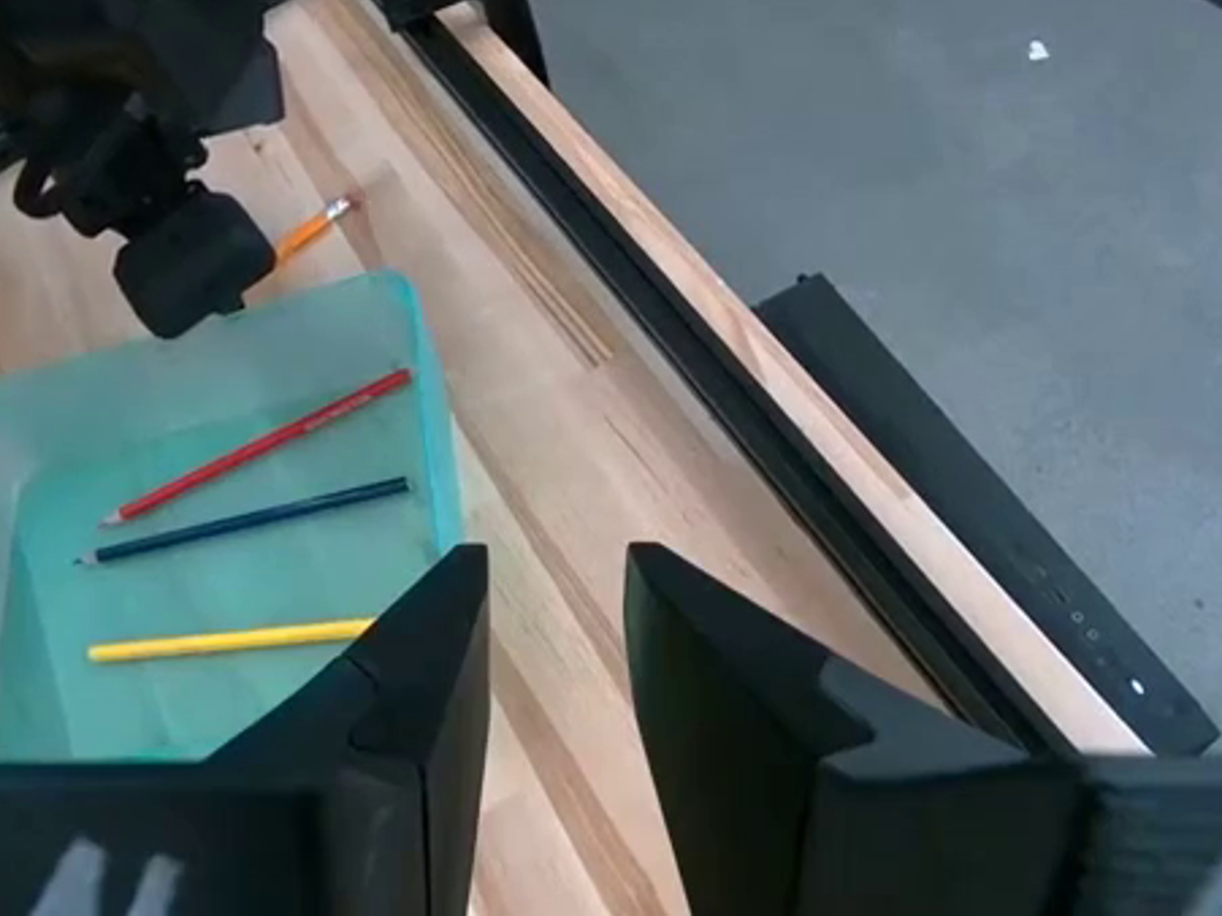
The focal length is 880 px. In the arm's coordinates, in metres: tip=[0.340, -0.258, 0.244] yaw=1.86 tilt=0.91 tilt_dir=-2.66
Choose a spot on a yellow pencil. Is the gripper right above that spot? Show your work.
Yellow pencil: at (228, 638)
Spot straight below the gripper: (683, 820)
Gap right in the image ≈ -0.192 m
Gap up in the image ≈ 0.080 m
Image right, in the arm's axes = (cos(yaw), sin(yaw)) = (cos(1.86), sin(1.86)) = (-0.285, 0.958)
Image up, in the arm's axes = (-sin(yaw), cos(yaw)) = (-0.958, -0.285)
Move = gap right × image right + gap up × image up = -0.192 × (-0.285, 0.958) + 0.080 × (-0.958, -0.285) = (-0.022, -0.207) m
Goal = tip + move = (0.340, -0.258) + (-0.022, -0.207) = (0.318, -0.465) m
Distance to move = √((-0.022)² + (-0.207)²) = 0.208 m
Lined up (within 0.02 m)? 0.208 ≥ 0.02, so no
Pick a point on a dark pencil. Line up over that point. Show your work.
Dark pencil: at (250, 518)
Spot straight below the gripper: (683, 820)
Gap right in the image ≈ -0.189 m
Gap up in the image ≈ 0.139 m
Image right, in the arm's axes = (cos(yaw), sin(yaw)) = (cos(1.86), sin(1.86)) = (-0.285, 0.958)
Image up, in the arm's axes = (-sin(yaw), cos(yaw)) = (-0.958, -0.285)
Move = gap right × image right + gap up × image up = -0.189 × (-0.285, 0.958) + 0.139 × (-0.958, -0.285) = (-0.079, -0.221) m
Goal = tip + move = (0.340, -0.258) + (-0.079, -0.221) = (0.261, -0.479) m
Distance to move = √((-0.079)² + (-0.221)²) = 0.235 m
Lined up already (within 0.02 m)? 0.235 ≥ 0.02, so no
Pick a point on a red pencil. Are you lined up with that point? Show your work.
Red pencil: at (264, 448)
Spot straight below the gripper: (683, 820)
Gap right in the image ≈ -0.187 m
Gap up in the image ≈ 0.176 m
Image right, in the arm's axes = (cos(yaw), sin(yaw)) = (cos(1.86), sin(1.86)) = (-0.285, 0.958)
Image up, in the arm's axes = (-sin(yaw), cos(yaw)) = (-0.958, -0.285)
Move = gap right × image right + gap up × image up = -0.187 × (-0.285, 0.958) + 0.176 × (-0.958, -0.285) = (-0.115, -0.229) m
Goal = tip + move = (0.340, -0.258) + (-0.115, -0.229) = (0.225, -0.487) m
Distance to move = √((-0.115)² + (-0.229)²) = 0.256 m
Lined up (within 0.02 m)? 0.256 ≥ 0.02, so no
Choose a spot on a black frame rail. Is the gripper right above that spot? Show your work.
Black frame rail: at (629, 294)
Spot straight below the gripper: (683, 820)
Gap right in the image ≈ 0.001 m
Gap up in the image ≈ 0.230 m
Image right, in the arm's axes = (cos(yaw), sin(yaw)) = (cos(1.86), sin(1.86)) = (-0.285, 0.958)
Image up, in the arm's axes = (-sin(yaw), cos(yaw)) = (-0.958, -0.285)
Move = gap right × image right + gap up × image up = 0.001 × (-0.285, 0.958) + 0.230 × (-0.958, -0.285) = (-0.221, -0.065) m
Goal = tip + move = (0.340, -0.258) + (-0.221, -0.065) = (0.119, -0.323) m
Distance to move = √((-0.221)² + (-0.065)²) = 0.230 m
Lined up (within 0.02 m)? 0.230 ≥ 0.02, so no
